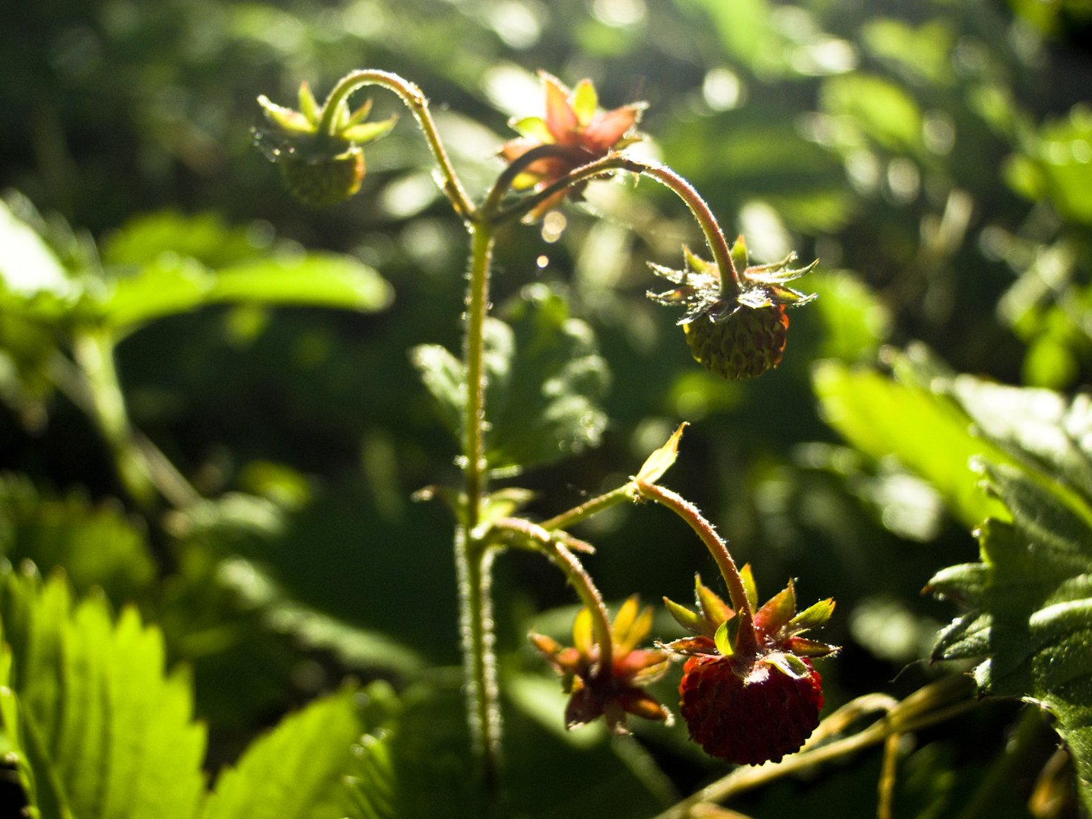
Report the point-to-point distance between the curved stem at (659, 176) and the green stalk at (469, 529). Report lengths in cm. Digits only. 3.9
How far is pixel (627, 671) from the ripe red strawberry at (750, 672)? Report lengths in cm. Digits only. 1.7
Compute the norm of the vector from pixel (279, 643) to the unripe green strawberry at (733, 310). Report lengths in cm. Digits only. 11.3
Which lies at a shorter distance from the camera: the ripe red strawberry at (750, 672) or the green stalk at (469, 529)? ripe red strawberry
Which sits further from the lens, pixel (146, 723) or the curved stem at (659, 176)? pixel (146, 723)
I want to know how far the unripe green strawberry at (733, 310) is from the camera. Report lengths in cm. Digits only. 12.9
